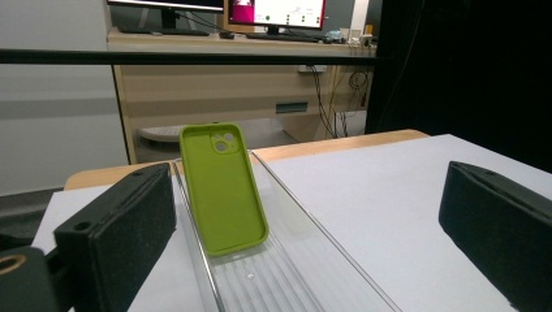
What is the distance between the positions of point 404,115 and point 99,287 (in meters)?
1.685

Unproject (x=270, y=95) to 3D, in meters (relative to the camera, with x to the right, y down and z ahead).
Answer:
(-0.038, -0.343, 1.609)

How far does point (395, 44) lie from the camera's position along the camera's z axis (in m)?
1.418

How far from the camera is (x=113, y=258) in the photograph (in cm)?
6.1

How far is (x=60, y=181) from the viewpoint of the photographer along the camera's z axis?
1.301 metres

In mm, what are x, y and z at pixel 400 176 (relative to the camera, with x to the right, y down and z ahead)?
(212, 35, 484)

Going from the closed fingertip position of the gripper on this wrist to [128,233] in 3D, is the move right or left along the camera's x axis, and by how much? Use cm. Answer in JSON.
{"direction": "left", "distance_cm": 4.4}

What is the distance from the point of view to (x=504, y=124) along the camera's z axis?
42.83 inches

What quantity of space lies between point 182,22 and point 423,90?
1.473m

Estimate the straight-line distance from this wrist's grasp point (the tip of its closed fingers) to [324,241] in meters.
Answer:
0.135

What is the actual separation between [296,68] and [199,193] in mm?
1405

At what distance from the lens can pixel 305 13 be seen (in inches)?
69.62

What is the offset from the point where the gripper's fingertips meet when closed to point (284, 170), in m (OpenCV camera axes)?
(0.003, 0.018, 0.360)

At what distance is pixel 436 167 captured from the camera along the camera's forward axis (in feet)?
1.721

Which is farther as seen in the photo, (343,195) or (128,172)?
(128,172)

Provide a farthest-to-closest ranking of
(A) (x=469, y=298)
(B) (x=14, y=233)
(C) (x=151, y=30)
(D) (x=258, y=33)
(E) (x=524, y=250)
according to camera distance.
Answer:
(D) (x=258, y=33) → (C) (x=151, y=30) → (B) (x=14, y=233) → (A) (x=469, y=298) → (E) (x=524, y=250)

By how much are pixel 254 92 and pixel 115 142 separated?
739 mm

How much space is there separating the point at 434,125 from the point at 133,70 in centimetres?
146.3

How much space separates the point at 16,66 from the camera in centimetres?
106.6

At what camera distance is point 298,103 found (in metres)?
1.711

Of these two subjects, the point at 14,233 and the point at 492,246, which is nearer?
the point at 492,246

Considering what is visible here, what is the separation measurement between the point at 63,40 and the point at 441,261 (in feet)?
4.584

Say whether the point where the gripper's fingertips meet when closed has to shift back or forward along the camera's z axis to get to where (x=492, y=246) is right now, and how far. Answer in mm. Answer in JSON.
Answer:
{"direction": "back", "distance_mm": 41}

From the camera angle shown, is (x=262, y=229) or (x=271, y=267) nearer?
(x=271, y=267)

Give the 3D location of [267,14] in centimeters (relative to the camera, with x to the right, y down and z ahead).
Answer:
(-5.6, -85.5, 170.7)

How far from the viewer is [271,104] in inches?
64.51

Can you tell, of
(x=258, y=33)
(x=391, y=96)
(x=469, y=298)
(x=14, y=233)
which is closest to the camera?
(x=469, y=298)
